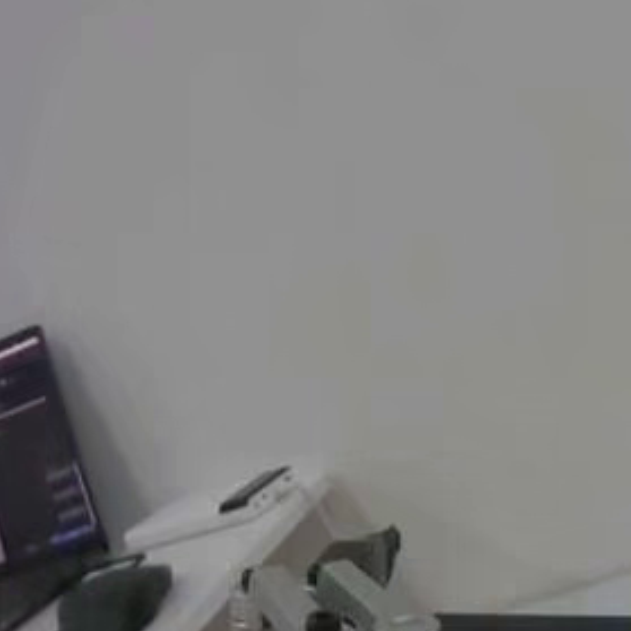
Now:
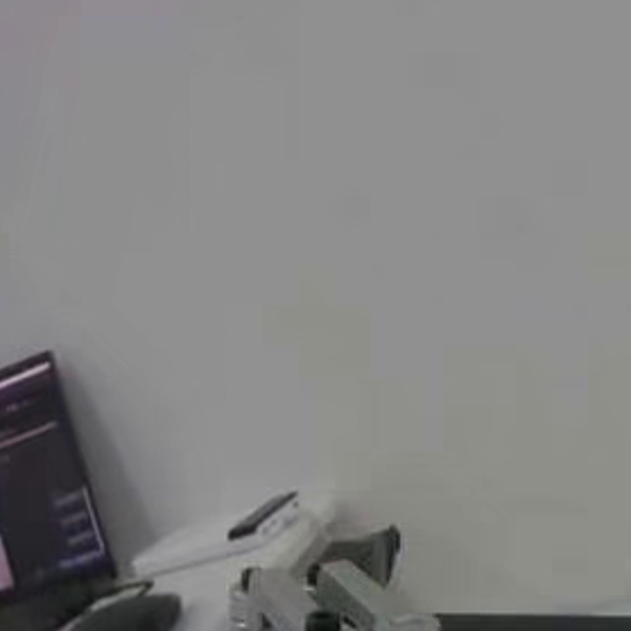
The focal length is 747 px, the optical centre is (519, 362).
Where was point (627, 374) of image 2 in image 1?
[619, 345]
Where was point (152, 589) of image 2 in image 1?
[144, 561]
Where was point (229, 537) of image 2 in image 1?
[221, 510]
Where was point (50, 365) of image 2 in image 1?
[39, 340]
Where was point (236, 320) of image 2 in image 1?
[226, 292]
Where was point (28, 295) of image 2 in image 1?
[15, 268]
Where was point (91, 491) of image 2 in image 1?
[82, 467]
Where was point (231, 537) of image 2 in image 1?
[223, 510]
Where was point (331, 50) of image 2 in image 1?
[319, 18]
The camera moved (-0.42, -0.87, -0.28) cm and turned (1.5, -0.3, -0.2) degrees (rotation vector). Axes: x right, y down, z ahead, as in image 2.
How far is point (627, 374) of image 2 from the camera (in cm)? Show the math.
Match in image 1: (619, 345)
Lens distortion: small
Corrected for the turn = (619, 345) rotated by (-1.5, 0.3, 0.2) degrees = (623, 365)
Parallax in y = 365 - 374 = -9 px, too small to triangulate
Depth ≈ 71.8 cm
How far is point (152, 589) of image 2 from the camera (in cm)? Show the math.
Match in image 1: (144, 561)
Lens distortion: small
Corrected for the turn = (144, 561) rotated by (-1.5, 0.3, 0.2) degrees = (145, 580)
Parallax in y = 580 - 589 = -9 px, too small to triangulate
Depth ≈ 69.0 cm
